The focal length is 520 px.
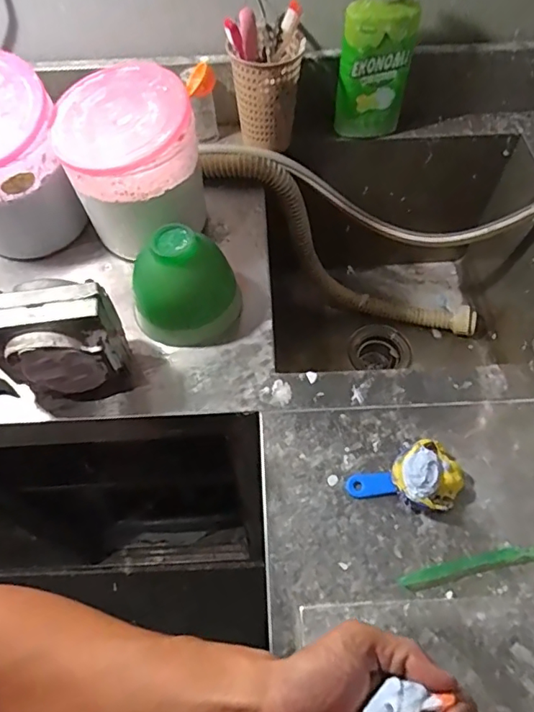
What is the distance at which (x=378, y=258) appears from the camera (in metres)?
1.00

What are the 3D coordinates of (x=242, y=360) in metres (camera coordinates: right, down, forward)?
(-0.027, 0.005, 0.586)

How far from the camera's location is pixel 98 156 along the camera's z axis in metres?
0.52

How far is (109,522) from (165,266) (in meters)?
0.78

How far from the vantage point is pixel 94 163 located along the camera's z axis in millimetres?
519

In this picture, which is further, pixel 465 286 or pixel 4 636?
pixel 465 286

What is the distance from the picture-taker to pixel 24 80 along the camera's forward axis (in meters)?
0.56

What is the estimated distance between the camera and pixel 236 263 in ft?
2.21

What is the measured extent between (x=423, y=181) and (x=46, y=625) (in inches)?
30.53

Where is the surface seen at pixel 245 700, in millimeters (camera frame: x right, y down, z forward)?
(-13, 205, 312)

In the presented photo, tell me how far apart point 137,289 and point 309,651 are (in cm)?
39.5

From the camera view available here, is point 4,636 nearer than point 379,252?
Yes

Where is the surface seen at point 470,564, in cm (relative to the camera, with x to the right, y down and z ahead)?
(18.4, 18.8, 47.2)

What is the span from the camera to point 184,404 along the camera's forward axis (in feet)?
1.83

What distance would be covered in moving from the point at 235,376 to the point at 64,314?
192mm

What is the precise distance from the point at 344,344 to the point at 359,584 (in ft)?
1.78

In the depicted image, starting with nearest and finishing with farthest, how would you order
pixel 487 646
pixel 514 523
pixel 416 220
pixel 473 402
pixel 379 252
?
1. pixel 487 646
2. pixel 514 523
3. pixel 473 402
4. pixel 416 220
5. pixel 379 252

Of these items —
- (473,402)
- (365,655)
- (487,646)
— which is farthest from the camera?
(473,402)

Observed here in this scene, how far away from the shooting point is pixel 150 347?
599 millimetres

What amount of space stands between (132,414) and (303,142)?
1.721 ft

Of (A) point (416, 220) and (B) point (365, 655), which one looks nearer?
(B) point (365, 655)

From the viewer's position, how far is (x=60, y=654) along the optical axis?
1.086ft

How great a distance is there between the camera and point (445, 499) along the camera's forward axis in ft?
1.61
